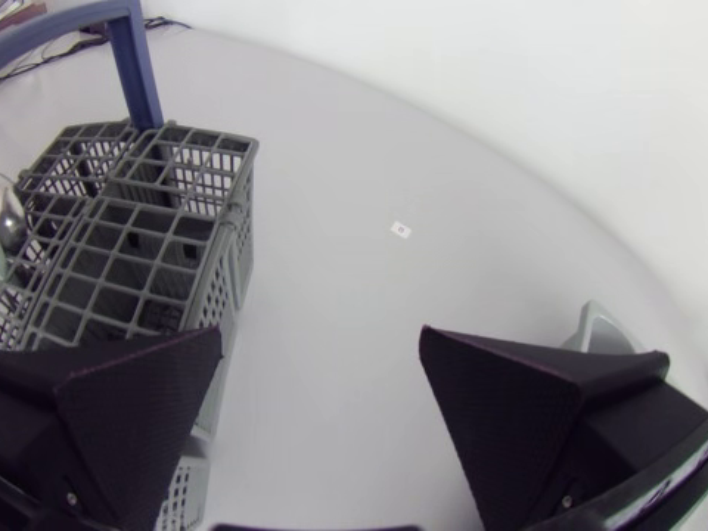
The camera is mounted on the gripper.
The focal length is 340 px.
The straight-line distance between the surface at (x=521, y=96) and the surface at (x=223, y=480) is 0.561 meters.
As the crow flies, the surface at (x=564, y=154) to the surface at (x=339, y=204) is 0.374 meters.
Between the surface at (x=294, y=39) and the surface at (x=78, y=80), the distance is 0.433 meters.
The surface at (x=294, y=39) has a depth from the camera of 0.523 meters.
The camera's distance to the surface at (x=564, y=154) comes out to 0.428 meters.
